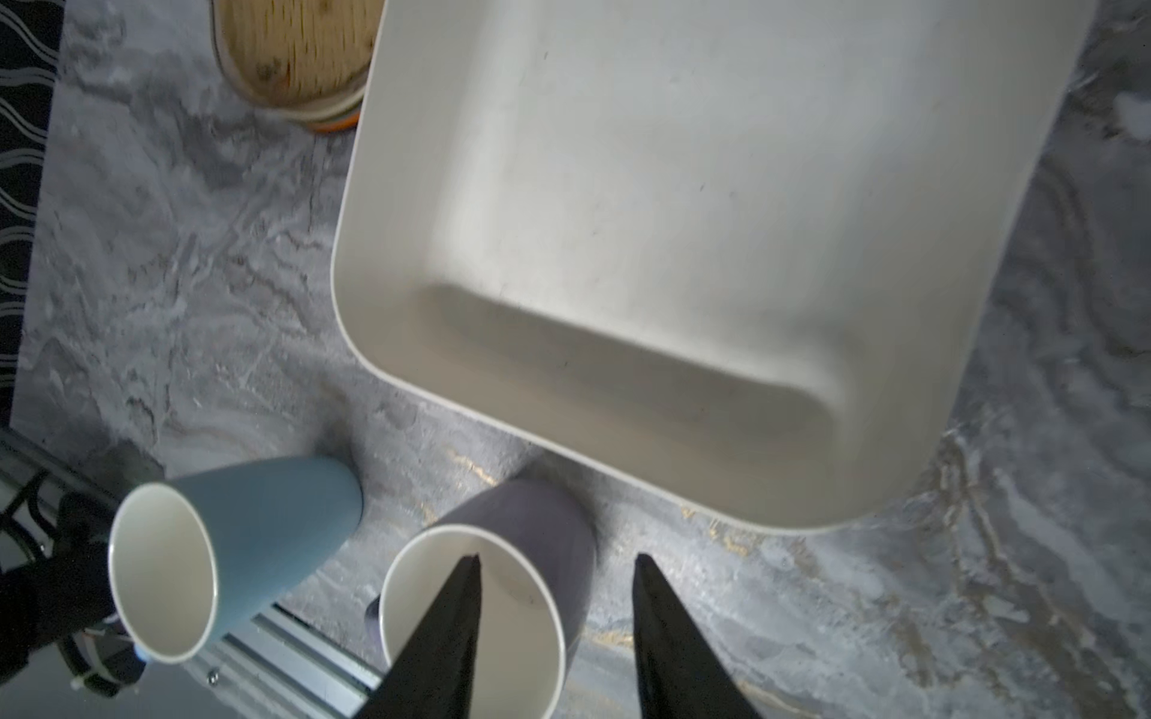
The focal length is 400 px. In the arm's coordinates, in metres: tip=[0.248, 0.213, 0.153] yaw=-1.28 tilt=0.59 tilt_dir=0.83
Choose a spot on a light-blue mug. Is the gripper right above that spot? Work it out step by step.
Light-blue mug: pixel (217, 537)
Where the gripper would land: (632, 449)
Error right in the picture ≈ -0.185 m
Error up in the picture ≈ -0.033 m
Picture right, in the arm's axes = (cos(yaw), sin(yaw)) = (cos(-1.28), sin(-1.28)) = (0.287, -0.958)
Picture up, in the arm's axes = (-sin(yaw), cos(yaw)) = (0.958, 0.287)
Move = error right * picture right + error up * picture up = -0.185 * (0.287, -0.958) + (-0.033) * (0.958, 0.287) = (-0.085, 0.168) m
Goal = tip + move = (0.248, 0.213) + (-0.085, 0.168) = (0.163, 0.381) m
Length of the move = sqrt((-0.085)^2 + 0.168^2) = 0.188 m
Lined up (within 0.02 m)? 0.188 >= 0.02, so no
